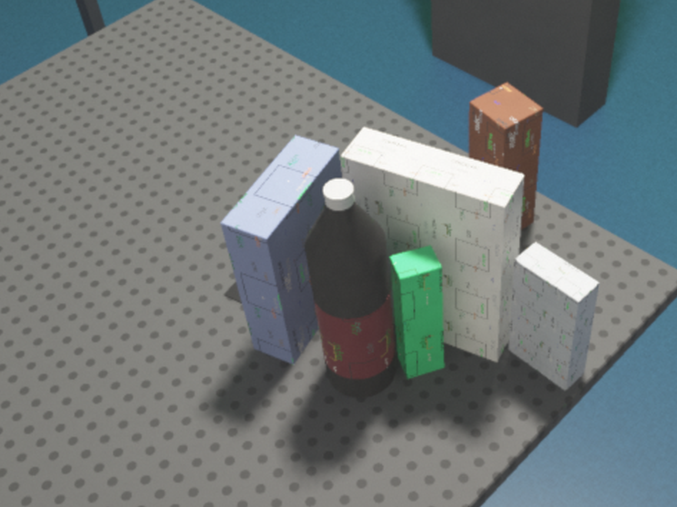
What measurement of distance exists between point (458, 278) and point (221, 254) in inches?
15.58

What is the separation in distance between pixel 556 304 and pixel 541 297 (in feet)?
0.067

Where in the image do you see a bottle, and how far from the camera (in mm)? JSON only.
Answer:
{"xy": [351, 294], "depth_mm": 1013}

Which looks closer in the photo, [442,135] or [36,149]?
[36,149]

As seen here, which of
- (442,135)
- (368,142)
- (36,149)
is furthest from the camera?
(442,135)

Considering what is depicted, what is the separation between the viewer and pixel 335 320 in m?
1.051

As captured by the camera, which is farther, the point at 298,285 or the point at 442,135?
the point at 442,135

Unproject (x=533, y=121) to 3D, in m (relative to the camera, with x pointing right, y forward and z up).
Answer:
(0.245, 1.182, 0.167)

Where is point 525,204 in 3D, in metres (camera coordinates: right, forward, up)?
(0.258, 1.288, 0.068)

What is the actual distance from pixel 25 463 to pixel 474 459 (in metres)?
0.533

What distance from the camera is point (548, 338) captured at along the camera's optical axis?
3.596ft

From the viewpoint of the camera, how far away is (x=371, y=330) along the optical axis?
1.066 meters

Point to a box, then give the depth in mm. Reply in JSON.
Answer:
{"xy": [418, 310], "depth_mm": 1078}

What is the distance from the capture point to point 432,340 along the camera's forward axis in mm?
1127

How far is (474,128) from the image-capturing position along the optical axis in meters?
1.220

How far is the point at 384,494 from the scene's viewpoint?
1065 millimetres

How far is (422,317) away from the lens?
1.089 meters

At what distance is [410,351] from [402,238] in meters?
0.140

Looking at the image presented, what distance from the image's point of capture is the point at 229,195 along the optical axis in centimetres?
142.5
